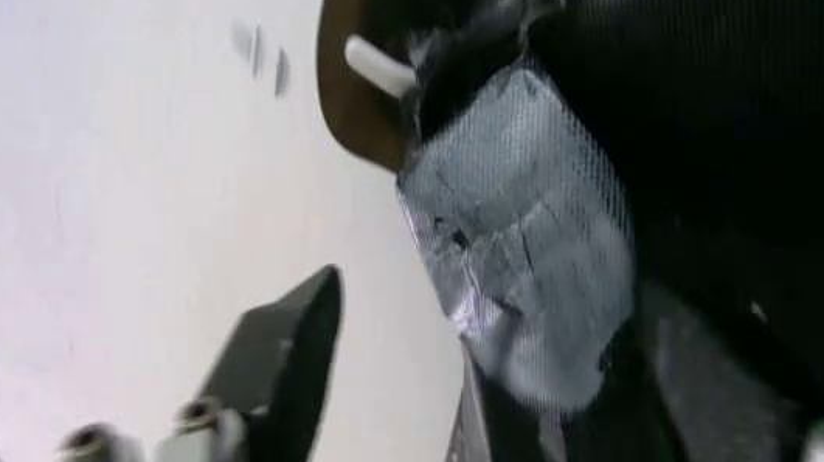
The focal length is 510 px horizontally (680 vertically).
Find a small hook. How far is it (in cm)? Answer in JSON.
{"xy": [379, 67], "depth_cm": 14.3}
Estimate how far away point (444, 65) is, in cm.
13.4
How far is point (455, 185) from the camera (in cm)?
12.9
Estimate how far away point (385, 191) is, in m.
0.220
